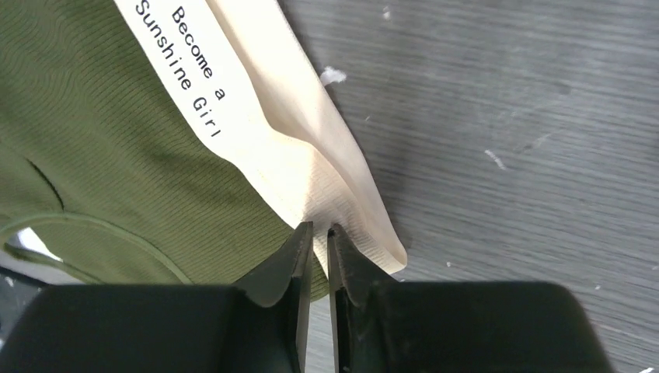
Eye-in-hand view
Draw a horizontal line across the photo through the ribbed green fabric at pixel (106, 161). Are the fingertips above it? No.
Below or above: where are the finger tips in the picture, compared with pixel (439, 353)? In the picture, the finger tips are above pixel (439, 353).
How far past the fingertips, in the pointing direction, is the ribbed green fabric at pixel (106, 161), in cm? 3.4cm along the approach axis.
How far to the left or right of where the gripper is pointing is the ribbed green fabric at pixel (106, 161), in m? Just about 0.104m left.
